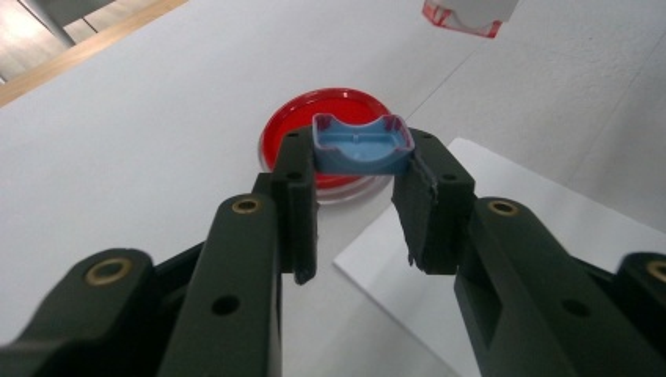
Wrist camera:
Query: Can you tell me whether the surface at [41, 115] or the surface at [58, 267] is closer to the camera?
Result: surface at [58, 267]
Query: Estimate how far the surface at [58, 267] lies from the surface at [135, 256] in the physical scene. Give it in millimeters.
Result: 173
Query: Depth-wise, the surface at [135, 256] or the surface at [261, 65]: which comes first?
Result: surface at [135, 256]
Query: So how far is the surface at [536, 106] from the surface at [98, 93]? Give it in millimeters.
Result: 330
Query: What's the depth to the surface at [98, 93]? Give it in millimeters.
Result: 284
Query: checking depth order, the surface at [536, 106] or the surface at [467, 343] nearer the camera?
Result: surface at [467, 343]
